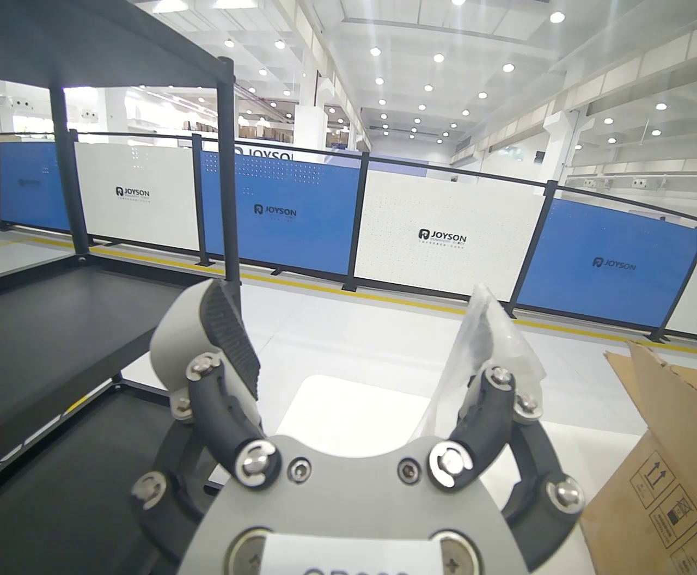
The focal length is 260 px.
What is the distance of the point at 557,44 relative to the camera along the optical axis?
5.276 meters

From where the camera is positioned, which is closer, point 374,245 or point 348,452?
point 348,452

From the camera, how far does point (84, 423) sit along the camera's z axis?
53.8cm

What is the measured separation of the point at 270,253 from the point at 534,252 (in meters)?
2.316

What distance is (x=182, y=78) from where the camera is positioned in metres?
0.367

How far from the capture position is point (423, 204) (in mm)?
2122

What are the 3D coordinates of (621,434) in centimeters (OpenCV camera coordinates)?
(47.4, 26.4, 41.9)

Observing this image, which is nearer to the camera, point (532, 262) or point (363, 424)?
point (363, 424)

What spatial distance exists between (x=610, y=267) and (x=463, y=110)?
8558 millimetres

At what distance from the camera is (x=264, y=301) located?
6.807 ft

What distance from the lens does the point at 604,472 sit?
1.150ft

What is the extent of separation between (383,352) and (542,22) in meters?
7.810

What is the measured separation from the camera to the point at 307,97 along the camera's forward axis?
7790 mm

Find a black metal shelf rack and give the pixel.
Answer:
[66,327]

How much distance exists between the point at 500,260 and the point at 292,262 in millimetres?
1838

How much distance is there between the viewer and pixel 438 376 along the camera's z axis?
1.473m

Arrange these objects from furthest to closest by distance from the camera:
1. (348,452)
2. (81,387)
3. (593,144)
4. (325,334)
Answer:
(593,144) > (325,334) > (348,452) > (81,387)

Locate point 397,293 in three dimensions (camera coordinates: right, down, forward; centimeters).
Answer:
(40.5, 6.3, 251.1)
